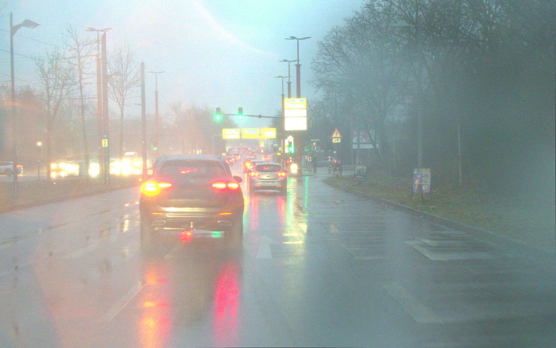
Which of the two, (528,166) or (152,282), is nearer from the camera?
(152,282)

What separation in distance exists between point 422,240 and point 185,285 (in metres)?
18.1

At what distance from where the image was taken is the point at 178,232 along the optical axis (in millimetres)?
17001

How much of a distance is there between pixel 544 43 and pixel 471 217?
6.35 meters

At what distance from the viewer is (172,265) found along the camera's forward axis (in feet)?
55.3

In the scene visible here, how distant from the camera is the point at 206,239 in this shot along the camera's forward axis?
55.7 feet

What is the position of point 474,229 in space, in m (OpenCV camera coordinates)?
(4.29, 1.27, 21.42)

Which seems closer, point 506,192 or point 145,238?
point 145,238

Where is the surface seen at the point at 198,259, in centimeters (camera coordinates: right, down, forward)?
(-132, 150, 1694)

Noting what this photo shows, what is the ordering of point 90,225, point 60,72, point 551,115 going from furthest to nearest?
1. point 60,72
2. point 551,115
3. point 90,225

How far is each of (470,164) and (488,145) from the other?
6.62 m

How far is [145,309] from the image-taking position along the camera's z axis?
54.6 ft

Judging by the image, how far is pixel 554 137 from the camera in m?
31.6

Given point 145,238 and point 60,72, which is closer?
point 145,238

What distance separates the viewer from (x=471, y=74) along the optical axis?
3890cm

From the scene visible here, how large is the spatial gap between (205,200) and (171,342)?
244 centimetres

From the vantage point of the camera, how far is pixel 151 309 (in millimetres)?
16766

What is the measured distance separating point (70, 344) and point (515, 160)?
26276mm

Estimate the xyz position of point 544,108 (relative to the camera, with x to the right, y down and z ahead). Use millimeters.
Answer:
(10078, -2296, 37207)

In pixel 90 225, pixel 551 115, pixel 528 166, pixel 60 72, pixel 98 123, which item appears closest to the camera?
pixel 90 225

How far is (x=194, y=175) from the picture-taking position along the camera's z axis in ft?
55.7

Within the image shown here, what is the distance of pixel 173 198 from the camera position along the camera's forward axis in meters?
17.0

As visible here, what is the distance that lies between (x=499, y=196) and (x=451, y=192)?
19.0ft
